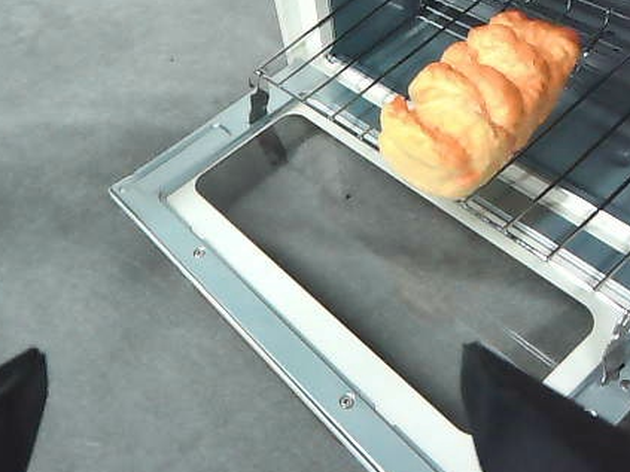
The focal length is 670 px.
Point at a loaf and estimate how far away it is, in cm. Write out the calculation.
Position in the image: (477, 103)
Opposite edges: (401, 175), (560, 27)
Size in the image = sqrt((560 - 401)**2 + (175 - 27)**2) = 217 px
True size ~ 10.3 cm
Distance = focal length * true size / size in the image = 670 * 10.3 / 217 = 31.8 cm
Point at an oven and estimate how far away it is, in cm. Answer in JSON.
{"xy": [574, 264], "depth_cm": 34.2}
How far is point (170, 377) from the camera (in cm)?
38.4
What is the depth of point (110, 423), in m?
0.373
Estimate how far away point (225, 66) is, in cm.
54.9
